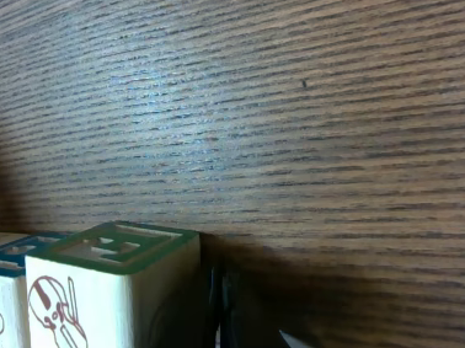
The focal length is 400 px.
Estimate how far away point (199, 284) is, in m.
0.079
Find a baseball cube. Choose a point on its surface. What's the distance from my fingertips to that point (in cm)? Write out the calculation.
Where the fingertips would meet: pixel (219, 279), depth ~ 9.5 cm
Baseball cube: pixel (105, 276), depth ~ 7.7 cm
Ahead = object depth - fingertip depth = 7.7 - 9.5 = -1.8 cm
Right of the fingertips ~ -2.2 cm
Down from the fingertips ~ -0.7 cm
Total distance = sqrt(ahead**2 + right**2 + down**2) = sqrt((-1.8)**2 + (-2.2)**2 + (-0.7)**2) = 2.9 cm
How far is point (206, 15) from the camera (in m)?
0.098
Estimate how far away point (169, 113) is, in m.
0.104
